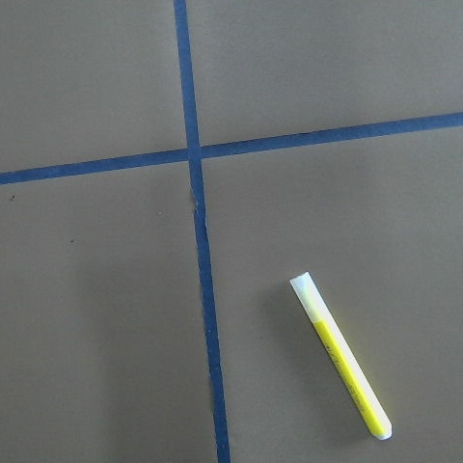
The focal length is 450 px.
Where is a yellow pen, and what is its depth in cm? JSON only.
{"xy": [340, 355], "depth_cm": 33.5}
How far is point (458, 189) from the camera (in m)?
0.337
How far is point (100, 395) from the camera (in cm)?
36.6
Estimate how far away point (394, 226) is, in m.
0.342
